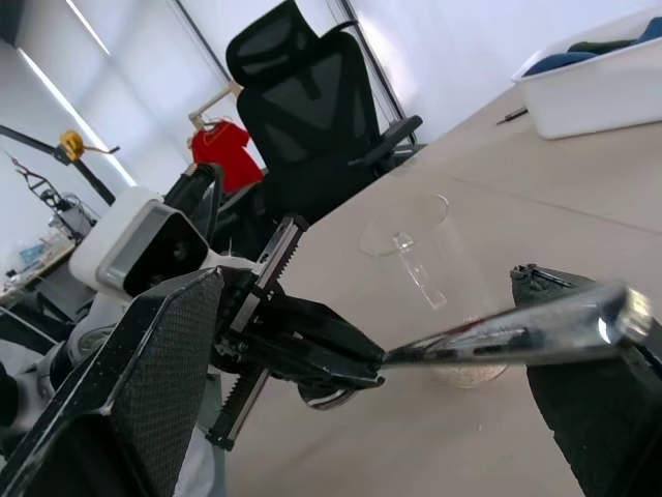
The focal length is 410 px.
Pixel (368, 161) appears at a camera distance of 36.9 inches.
Between pixel (486, 188) and pixel (182, 375), the lens is nearest to pixel (182, 375).
Along the camera's viewing axis, pixel (194, 311) is 3.2 inches out.
Measured from the camera, the farther of pixel (471, 119) and pixel (340, 349) is pixel (471, 119).
The range from the camera to pixel (118, 214) is 7.1 inches.
